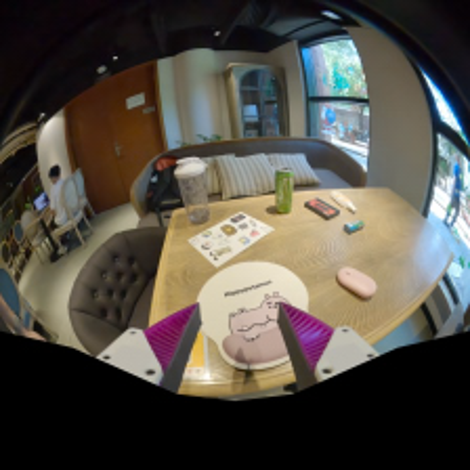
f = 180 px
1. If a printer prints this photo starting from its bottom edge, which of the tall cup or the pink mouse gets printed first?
The pink mouse
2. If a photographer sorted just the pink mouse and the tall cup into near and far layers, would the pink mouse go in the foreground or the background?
The foreground
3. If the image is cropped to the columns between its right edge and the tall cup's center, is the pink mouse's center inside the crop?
Yes
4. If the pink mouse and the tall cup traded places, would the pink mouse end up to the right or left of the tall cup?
Left
